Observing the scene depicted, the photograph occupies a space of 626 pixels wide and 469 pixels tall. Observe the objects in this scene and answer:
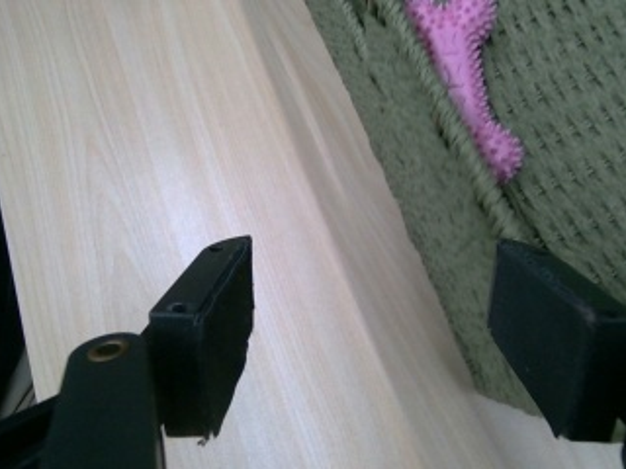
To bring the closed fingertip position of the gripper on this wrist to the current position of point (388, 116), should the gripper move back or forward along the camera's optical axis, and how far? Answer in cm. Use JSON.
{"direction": "forward", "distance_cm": 8.1}

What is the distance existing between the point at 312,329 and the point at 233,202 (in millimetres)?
90

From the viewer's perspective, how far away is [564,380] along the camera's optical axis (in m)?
0.071

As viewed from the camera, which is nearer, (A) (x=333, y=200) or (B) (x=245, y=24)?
(A) (x=333, y=200)

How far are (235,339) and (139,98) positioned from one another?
0.256 metres

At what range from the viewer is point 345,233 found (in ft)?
0.794

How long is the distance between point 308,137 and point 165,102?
10.3cm

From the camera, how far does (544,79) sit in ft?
0.793

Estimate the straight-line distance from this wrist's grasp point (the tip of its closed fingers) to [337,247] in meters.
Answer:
0.129

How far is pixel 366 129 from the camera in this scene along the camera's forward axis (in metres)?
0.249

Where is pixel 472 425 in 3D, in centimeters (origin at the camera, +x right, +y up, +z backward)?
(7.8, -9.4, -20.5)

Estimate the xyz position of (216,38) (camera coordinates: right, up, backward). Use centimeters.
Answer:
(-6.6, 13.5, -29.5)

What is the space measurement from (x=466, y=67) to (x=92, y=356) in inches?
8.67

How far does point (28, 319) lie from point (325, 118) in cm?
21.9

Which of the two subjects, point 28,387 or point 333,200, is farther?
point 28,387

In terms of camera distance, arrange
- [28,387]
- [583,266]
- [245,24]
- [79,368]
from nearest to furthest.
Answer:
[79,368] → [583,266] → [245,24] → [28,387]

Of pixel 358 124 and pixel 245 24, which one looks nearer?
pixel 358 124

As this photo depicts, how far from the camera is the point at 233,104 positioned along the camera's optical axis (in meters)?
0.278

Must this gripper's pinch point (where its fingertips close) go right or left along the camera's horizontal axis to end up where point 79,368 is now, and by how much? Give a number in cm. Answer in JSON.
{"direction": "left", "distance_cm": 4.8}

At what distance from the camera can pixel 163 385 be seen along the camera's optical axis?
0.072 meters

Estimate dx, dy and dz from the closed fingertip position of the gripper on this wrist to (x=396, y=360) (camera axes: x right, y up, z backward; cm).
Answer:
(3.0, -5.9, -10.8)

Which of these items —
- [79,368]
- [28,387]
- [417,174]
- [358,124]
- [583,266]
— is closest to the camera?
[79,368]

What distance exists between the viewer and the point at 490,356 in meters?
0.176

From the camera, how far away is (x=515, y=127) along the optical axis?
9.34 inches

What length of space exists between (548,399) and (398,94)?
0.416ft

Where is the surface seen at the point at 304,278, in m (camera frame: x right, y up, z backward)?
(-0.005, -0.025, -0.240)

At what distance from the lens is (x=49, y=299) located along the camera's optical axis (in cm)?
26.5
